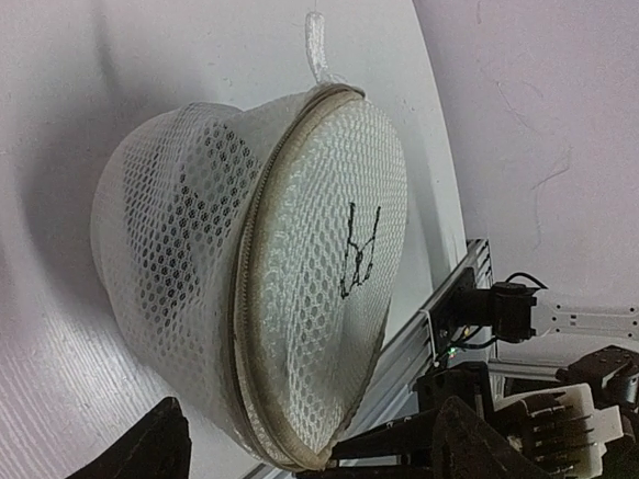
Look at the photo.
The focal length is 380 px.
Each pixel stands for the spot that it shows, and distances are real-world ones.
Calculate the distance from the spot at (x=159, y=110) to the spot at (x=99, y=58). 59 millimeters
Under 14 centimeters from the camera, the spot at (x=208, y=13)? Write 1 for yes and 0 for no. 0
